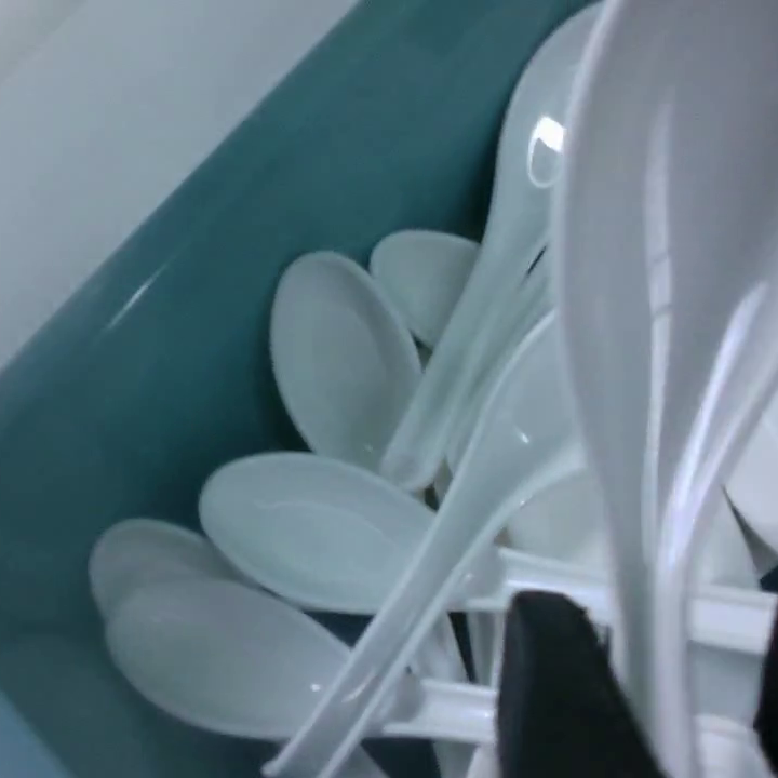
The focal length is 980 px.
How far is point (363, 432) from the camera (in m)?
0.269
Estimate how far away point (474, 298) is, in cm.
27.2
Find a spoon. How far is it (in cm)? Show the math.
Pixel: (345, 360)
Edge pixels: (299, 431), (373, 283)
Size in the image = √((373 − 299)² + (431 − 283)²) = 165 px
Physical size ≈ 4.6 cm
Distance = focal length × physical size / size in the image = 980 × 4.6 / 165 = 27.3 cm
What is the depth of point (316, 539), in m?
0.254
